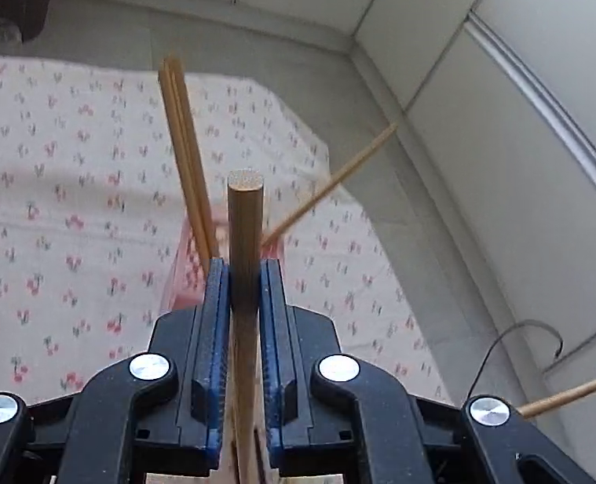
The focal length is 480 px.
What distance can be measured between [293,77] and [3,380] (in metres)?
1.121

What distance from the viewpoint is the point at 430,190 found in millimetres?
1163

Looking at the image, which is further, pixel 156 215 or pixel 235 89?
pixel 235 89

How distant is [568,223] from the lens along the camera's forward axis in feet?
2.560

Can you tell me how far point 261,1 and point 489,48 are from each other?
654mm

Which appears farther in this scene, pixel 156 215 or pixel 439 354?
pixel 439 354

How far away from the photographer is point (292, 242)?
0.508m

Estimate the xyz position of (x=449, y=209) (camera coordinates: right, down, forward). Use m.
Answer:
(0.357, -0.067, 1.103)

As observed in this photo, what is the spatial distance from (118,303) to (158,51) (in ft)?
2.884

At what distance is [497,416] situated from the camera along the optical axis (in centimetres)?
7.2

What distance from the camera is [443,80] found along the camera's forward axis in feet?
3.503

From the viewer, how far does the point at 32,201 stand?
39.2 centimetres

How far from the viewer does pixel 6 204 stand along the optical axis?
377 millimetres

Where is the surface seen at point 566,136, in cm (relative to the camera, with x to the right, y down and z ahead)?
(49.8, -17.1, 77.8)

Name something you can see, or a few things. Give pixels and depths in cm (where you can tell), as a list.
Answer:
- light-brown round wooden chopstick (246, 225): 11.1 cm
- thin pale wooden chopstick (562, 398)

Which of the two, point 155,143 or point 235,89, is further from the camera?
point 235,89

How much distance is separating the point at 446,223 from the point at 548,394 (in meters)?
0.479

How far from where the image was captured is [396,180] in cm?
115.0
